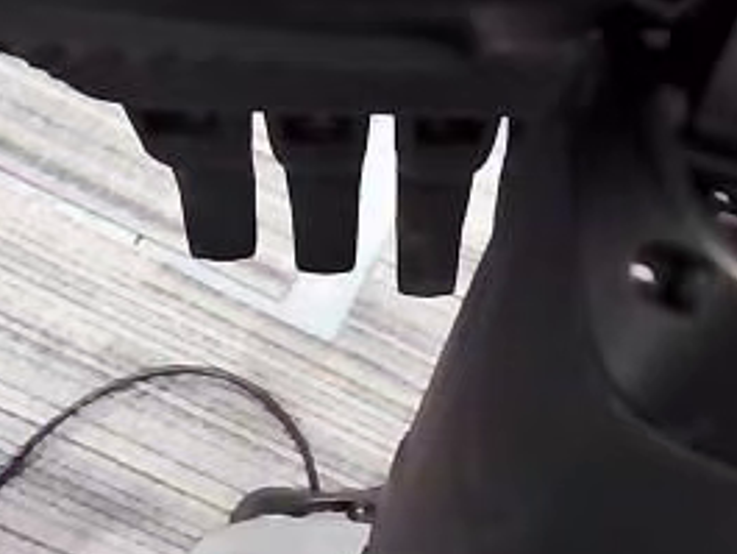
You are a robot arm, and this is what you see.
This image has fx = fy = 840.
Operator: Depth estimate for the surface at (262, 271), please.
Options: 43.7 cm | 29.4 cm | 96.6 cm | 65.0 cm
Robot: 65.0 cm
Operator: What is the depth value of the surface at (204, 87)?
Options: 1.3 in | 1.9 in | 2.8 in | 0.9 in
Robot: 2.8 in
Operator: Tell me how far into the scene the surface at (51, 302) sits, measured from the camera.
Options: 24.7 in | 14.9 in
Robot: 24.7 in
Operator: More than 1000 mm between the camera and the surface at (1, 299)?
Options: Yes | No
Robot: No
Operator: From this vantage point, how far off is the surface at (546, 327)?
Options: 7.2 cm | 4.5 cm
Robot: 7.2 cm
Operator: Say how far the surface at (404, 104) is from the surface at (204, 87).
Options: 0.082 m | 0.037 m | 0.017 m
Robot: 0.017 m
